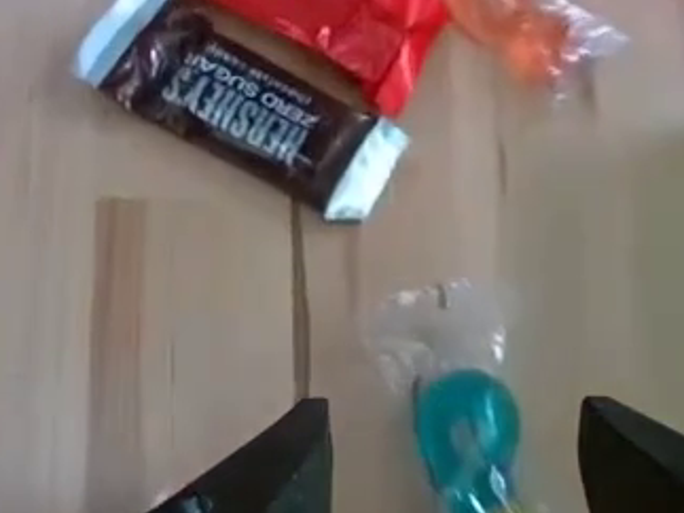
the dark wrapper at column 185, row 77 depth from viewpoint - 15.9 centimetres
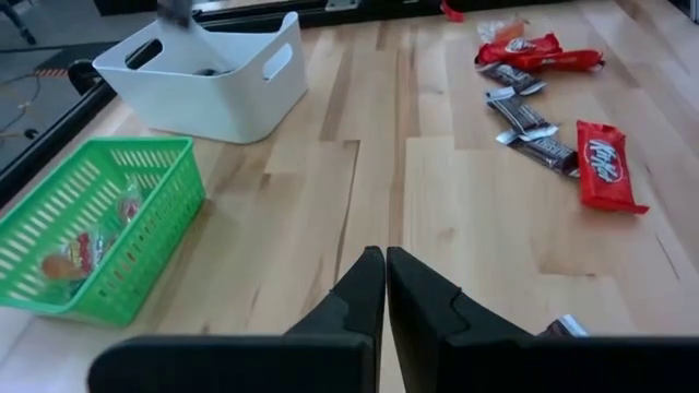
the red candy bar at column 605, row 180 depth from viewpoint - 24.9 centimetres
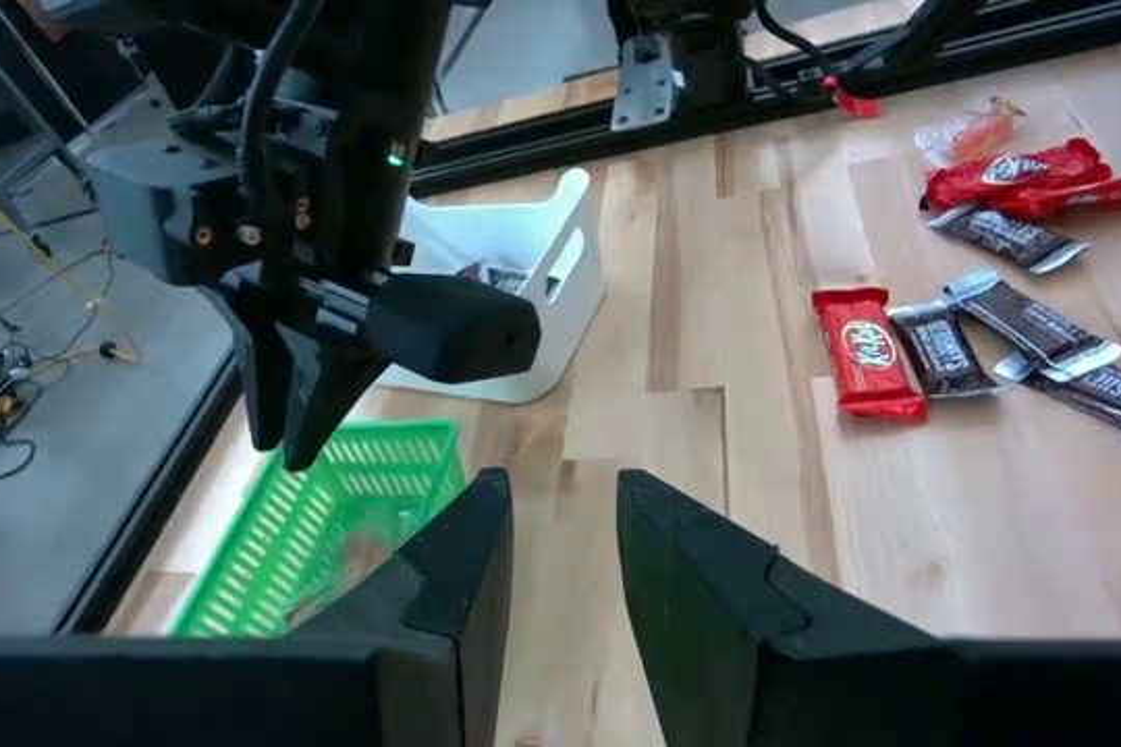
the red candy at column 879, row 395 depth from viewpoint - 32.1 centimetres
